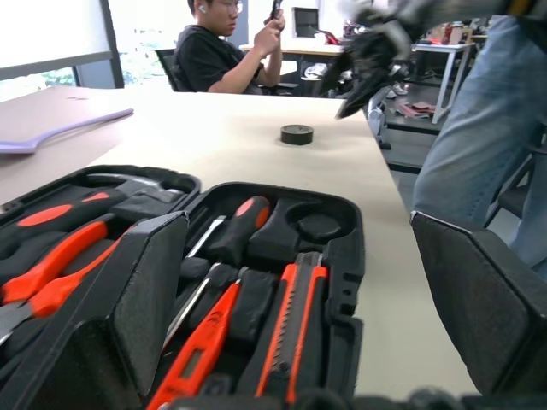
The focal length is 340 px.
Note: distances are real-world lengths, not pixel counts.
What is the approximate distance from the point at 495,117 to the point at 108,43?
1.218 metres

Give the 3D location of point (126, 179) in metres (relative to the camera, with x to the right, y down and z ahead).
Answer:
(-0.142, -0.026, 0.322)

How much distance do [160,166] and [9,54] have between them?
2.400 feet

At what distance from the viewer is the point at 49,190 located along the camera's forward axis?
29.7 cm

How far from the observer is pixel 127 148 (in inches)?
18.00

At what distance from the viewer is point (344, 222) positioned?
0.284m

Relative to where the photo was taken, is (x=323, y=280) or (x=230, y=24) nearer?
(x=323, y=280)

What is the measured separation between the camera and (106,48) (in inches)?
44.95

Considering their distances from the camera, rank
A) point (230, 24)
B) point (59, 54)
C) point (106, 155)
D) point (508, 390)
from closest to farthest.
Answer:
point (508, 390)
point (106, 155)
point (59, 54)
point (230, 24)

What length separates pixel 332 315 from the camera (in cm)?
18.9

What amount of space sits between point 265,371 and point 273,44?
126.3 cm

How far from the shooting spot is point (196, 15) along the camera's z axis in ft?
4.010

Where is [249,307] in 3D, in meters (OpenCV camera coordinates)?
(-0.014, 0.058, 0.195)

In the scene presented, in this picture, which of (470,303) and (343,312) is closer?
(470,303)

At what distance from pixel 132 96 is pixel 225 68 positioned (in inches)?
21.30

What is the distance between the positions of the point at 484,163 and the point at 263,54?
853 millimetres

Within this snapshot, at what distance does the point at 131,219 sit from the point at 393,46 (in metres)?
0.351

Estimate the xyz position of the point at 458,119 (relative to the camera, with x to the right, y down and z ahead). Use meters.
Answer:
(0.378, -0.180, 0.682)

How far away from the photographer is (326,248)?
0.253m

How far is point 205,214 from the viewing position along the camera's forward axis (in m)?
0.282

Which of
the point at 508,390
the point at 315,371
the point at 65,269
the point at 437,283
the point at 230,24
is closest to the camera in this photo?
the point at 508,390

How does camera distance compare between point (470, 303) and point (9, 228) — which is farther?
point (9, 228)

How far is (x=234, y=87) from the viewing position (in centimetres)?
117.8
